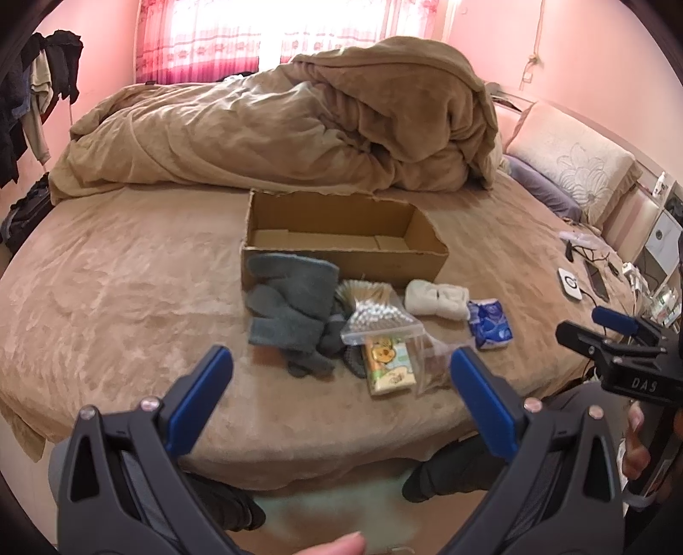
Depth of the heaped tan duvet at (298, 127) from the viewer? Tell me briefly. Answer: Roughly 433mm from the viewpoint.
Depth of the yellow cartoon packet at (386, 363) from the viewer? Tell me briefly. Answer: Roughly 249mm from the viewpoint.
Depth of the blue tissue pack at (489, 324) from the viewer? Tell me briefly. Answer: Roughly 302mm from the viewpoint.
